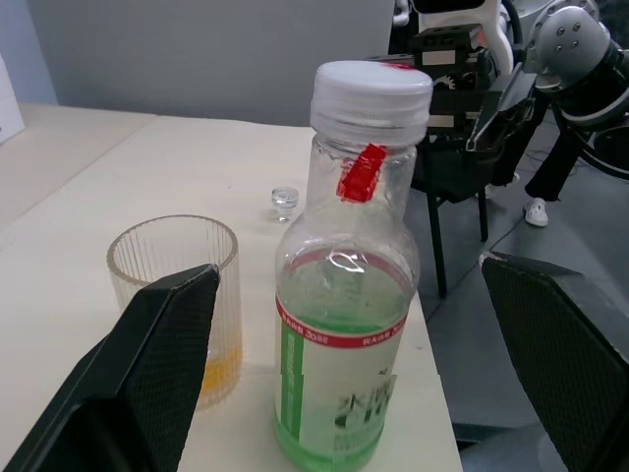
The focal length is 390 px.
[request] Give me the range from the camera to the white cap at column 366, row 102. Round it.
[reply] ~5 inches.
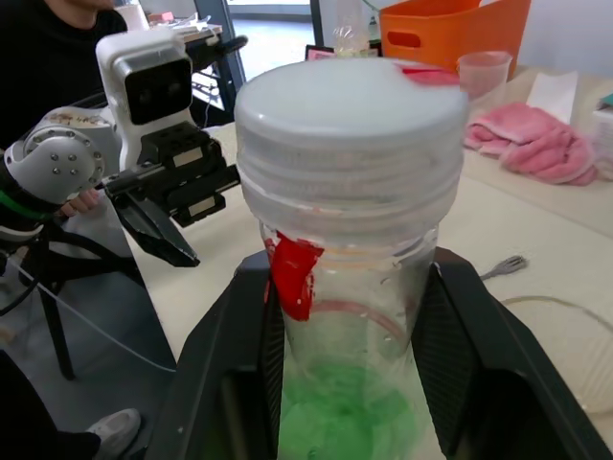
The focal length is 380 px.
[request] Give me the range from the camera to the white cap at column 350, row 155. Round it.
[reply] ~2 inches.
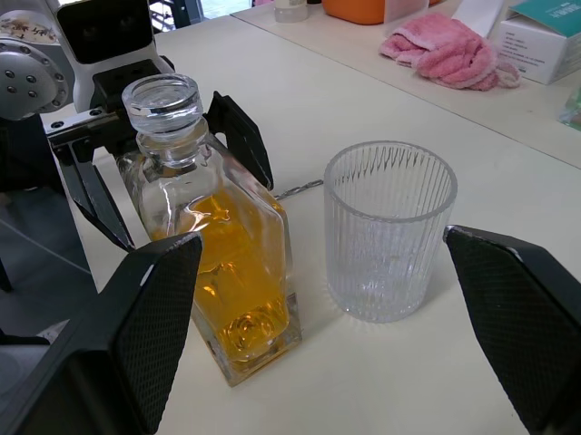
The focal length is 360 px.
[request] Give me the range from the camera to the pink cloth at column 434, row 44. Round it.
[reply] ~18 inches.
